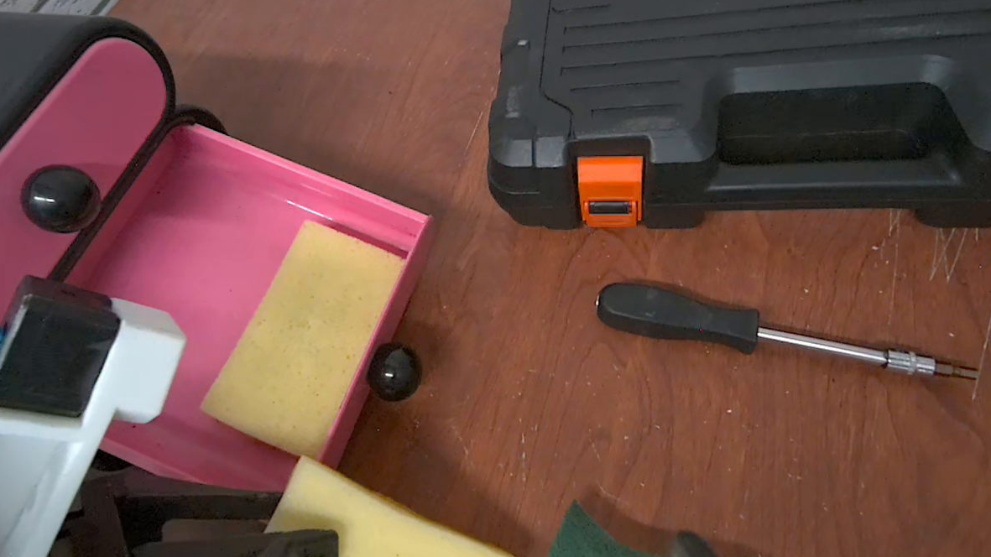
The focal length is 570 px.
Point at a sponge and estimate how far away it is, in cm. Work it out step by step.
Position in the image: (283, 384)
Edges: (255, 314), (359, 361)
Apparent size = √((359 − 255)² + (361 − 314)²) = 114 px
Real size ≈ 6.7 cm
Depth = focal length × real size / apparent size = 570 × 6.7 / 114 = 33.5 cm
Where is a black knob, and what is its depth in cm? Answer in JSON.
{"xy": [59, 195], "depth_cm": 26.6}
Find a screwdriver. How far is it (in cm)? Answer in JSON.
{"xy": [646, 310], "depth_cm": 31.5}
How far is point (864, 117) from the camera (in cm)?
30.4
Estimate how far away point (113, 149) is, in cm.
30.4
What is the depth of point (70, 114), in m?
0.282
